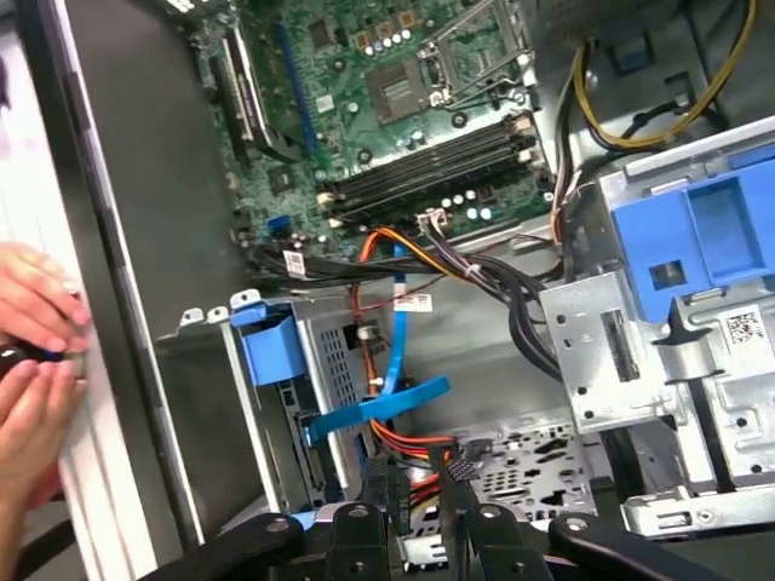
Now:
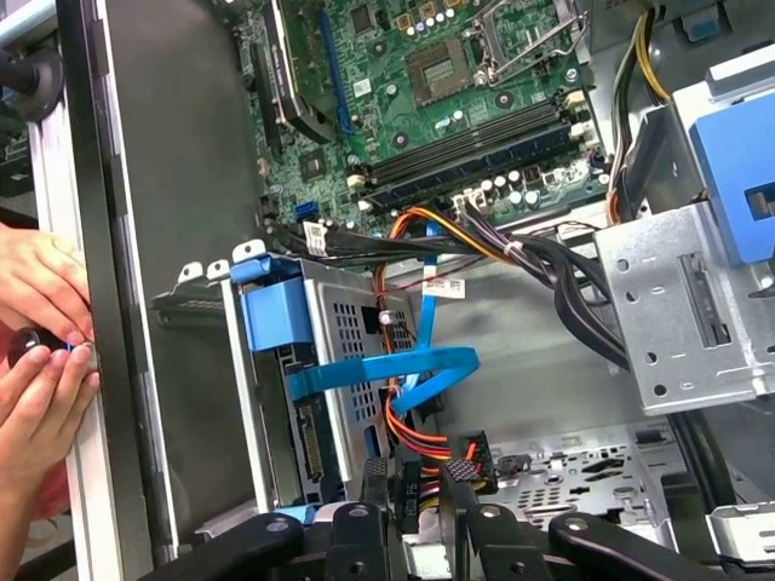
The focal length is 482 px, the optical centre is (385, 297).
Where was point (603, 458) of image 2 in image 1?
[551, 437]
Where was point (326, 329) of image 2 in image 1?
[317, 360]
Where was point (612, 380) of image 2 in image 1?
hidden
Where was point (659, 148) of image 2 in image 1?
[589, 209]
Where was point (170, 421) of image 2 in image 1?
[181, 443]
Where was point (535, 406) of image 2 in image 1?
[494, 393]
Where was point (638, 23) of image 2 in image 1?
[576, 56]
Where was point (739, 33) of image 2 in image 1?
[662, 63]
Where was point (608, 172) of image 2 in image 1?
[552, 191]
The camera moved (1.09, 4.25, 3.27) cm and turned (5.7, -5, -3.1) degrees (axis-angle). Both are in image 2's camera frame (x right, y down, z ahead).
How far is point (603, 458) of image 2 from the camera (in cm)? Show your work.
Match in image 1: (551, 437)
Lens distortion: small
Without the rotation = (551, 437) rotated by (-5.7, 5, 3.1) degrees = (597, 508)
Disparity in y = 508 - 458 = 50 px
Pixels from centre = 508 - 297 = 211 px
Depth = (focal length * move down - pixels from centre * move ahead) / disparity = (482 * 4.25 - 211 * 3.27) / 50 = (2048.5 - 689.97) / 50 = 1358.53 / 50 = 27.2 cm
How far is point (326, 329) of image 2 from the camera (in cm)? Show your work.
Match in image 1: (317, 360)
Lens distortion: small
Without the rotation = (317, 360) rotated by (-5.7, 5, 3.1) degrees = (354, 406)
Disparity in y = 406 - 329 = 77 px
Pixels from centre = 406 - 297 = 109 px
Depth = (focal length * move down - pixels from centre * move ahead) / disparity = (482 * 4.25 - 109 * 3.27) / 77 = (2048.5 - 356.43) / 77 = 1692.07 / 77 = 22.0 cm
